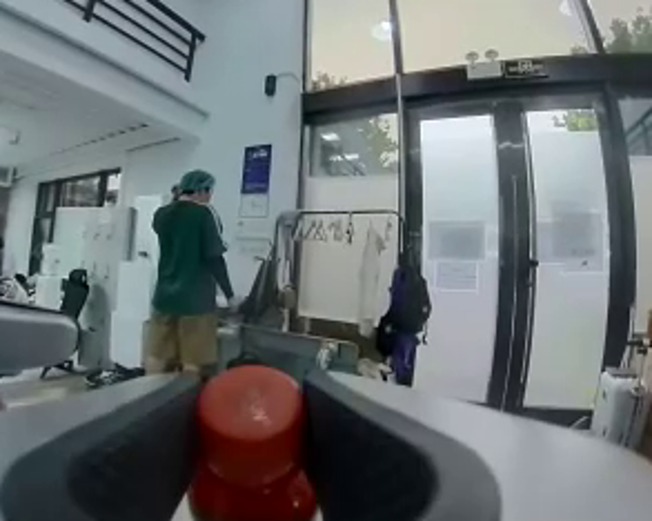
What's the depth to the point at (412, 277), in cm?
About 238.2 cm.
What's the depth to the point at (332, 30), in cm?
About 302.0 cm.
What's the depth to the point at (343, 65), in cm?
About 297.4 cm.
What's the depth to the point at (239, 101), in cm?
About 300.3 cm.
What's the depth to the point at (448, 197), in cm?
About 263.5 cm.
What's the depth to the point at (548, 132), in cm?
About 234.7 cm.
